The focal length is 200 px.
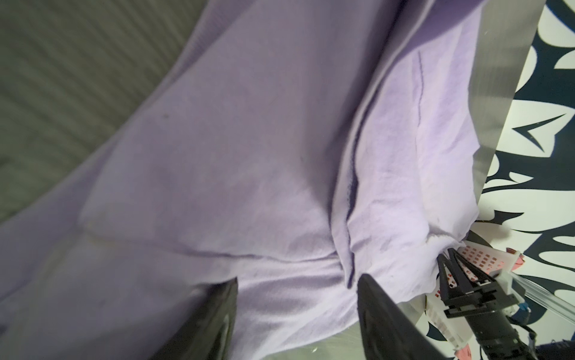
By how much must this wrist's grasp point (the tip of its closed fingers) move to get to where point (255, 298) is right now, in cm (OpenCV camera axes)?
(-2.1, 1.3, 1.4)

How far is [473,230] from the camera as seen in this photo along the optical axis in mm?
678

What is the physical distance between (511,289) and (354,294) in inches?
14.92

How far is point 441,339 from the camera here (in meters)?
0.688

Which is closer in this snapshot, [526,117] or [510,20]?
[510,20]

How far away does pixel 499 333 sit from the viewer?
1.077ft

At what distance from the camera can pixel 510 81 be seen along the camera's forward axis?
27.8 centimetres

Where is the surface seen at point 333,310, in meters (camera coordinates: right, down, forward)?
(0.033, 0.108, 0.168)

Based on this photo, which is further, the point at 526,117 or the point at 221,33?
the point at 526,117

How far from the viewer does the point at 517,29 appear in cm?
21.3

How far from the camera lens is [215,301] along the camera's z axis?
0.244 feet

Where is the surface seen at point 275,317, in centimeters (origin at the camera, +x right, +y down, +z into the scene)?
(-1.1, 7.8, 11.5)

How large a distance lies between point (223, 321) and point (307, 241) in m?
0.053

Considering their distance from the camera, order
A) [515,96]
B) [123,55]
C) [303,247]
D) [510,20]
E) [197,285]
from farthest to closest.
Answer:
[515,96]
[510,20]
[303,247]
[197,285]
[123,55]

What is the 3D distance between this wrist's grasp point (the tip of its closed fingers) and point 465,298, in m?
0.438

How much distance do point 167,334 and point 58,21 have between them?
0.327ft

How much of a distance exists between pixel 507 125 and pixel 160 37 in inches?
22.33

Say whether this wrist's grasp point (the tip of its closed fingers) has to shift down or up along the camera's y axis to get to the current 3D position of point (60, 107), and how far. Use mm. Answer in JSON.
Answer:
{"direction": "up", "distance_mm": 65}

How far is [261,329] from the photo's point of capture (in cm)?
11.2

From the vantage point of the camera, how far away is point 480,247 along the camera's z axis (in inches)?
21.09

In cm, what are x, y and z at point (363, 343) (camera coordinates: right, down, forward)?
(3.0, 6.9, 8.7)

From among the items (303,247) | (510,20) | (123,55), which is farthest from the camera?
(510,20)

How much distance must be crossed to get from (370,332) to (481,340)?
44.7cm

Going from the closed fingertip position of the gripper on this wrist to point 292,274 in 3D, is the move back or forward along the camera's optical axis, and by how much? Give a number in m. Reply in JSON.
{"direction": "forward", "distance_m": 0.025}

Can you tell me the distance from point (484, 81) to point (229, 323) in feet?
0.968

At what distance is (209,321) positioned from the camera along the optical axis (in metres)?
0.068

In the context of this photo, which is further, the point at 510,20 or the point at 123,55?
the point at 510,20
